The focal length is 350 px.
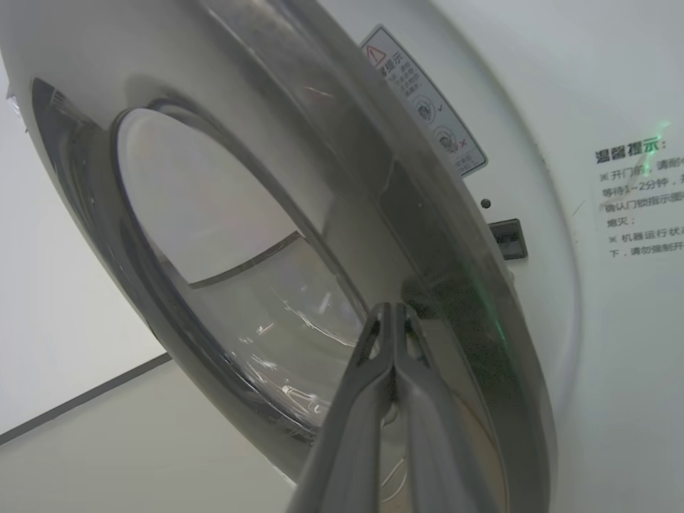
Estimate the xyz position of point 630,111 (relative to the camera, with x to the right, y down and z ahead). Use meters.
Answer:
(0.092, -0.047, 0.100)

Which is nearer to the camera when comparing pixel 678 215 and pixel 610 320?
pixel 678 215

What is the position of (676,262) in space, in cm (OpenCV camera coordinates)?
(12.3, 0.2, 11.3)

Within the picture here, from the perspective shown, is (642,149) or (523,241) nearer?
(642,149)

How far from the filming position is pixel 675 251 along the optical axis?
11.2 centimetres

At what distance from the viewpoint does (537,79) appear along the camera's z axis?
0.111 m

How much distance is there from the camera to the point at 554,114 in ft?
0.371

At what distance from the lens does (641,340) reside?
13.5 centimetres

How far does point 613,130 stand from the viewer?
105 mm

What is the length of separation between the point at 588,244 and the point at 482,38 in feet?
0.289

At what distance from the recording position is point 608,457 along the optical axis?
0.582 ft

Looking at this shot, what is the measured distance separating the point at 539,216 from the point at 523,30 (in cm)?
7.4

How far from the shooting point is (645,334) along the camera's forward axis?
13.3cm

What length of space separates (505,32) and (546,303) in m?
0.120

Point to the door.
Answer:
(247, 213)

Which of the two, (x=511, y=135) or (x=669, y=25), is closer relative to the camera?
(x=669, y=25)

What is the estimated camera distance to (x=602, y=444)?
0.576ft

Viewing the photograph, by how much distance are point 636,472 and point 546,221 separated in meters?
0.159
